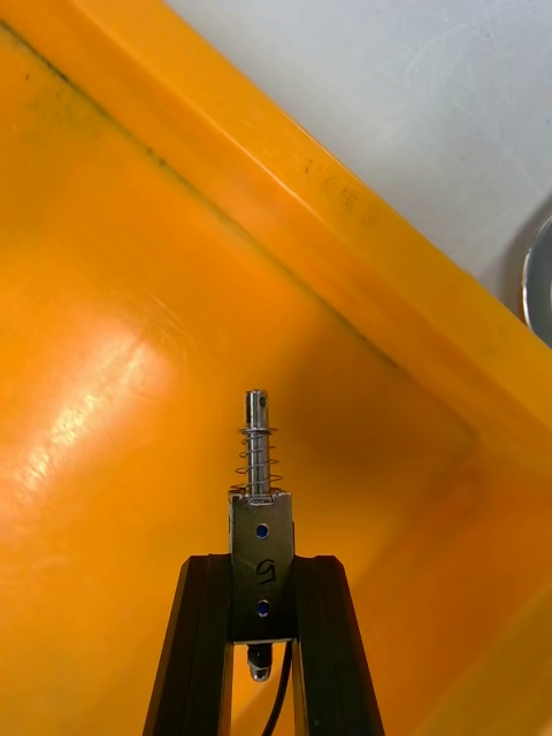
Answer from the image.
Which is the more distant of the surface at (373, 219) and the surface at (360, 381)?
The surface at (360, 381)

For this image, determine the depth of the spring plunger at pixel (259, 483). A rough figure will do.
~0.10 metres

Please tell me whether the surface at (234, 458) or the surface at (225, 192) is farther from the camera.
The surface at (234, 458)

